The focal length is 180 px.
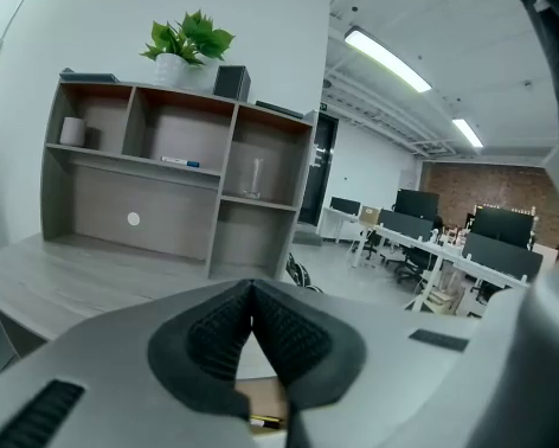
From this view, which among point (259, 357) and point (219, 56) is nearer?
point (259, 357)

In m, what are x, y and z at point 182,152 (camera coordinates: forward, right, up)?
(0.517, -0.327, 0.240)

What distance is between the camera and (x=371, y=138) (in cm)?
364.8

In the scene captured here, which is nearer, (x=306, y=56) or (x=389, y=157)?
(x=306, y=56)

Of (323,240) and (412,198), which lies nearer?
(412,198)

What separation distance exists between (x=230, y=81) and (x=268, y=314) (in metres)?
0.566

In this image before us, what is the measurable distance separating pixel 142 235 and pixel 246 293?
2.143 ft

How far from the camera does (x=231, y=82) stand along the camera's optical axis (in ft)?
1.316

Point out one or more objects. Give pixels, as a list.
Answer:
- yellow pencil [265,421]

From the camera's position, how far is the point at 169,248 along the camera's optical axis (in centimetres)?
59.6

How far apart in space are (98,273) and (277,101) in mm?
818

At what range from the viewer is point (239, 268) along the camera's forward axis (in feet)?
2.181

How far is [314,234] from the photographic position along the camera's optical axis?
372.7cm

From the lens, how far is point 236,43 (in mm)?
443

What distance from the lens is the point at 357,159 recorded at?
12.062 feet

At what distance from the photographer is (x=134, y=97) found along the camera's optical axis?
313 mm

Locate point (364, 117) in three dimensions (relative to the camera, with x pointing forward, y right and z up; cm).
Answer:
(320.2, 183.6, 210.9)

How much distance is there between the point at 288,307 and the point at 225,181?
581 millimetres
